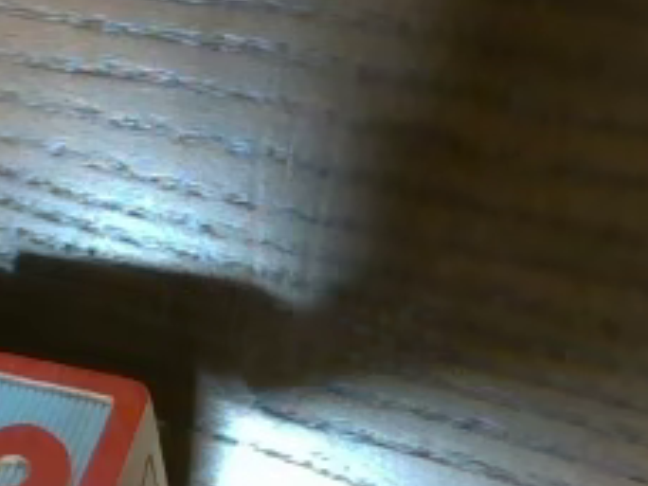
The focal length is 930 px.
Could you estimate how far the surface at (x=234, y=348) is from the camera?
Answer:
Approximately 111mm
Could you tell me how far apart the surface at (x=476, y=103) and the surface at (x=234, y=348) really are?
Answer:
Approximately 39mm
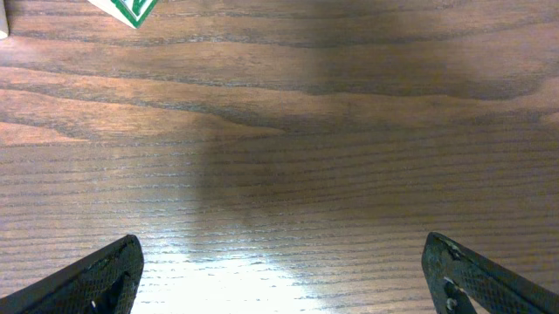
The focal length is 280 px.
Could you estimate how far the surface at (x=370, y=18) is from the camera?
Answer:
Approximately 156mm
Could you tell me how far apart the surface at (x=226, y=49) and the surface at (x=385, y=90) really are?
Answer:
Approximately 89mm
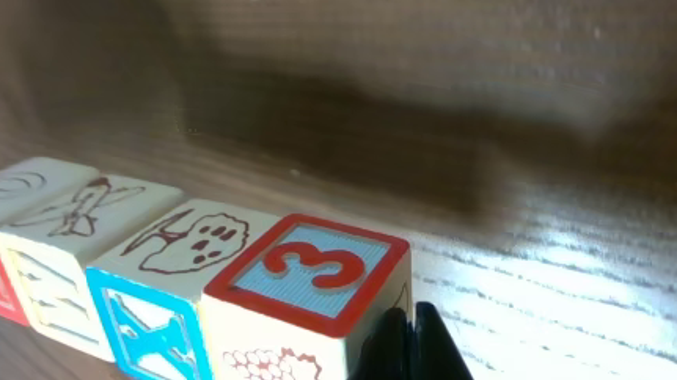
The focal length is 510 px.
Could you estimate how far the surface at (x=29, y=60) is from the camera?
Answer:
Approximately 255mm
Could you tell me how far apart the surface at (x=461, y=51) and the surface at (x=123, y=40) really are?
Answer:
Approximately 144mm
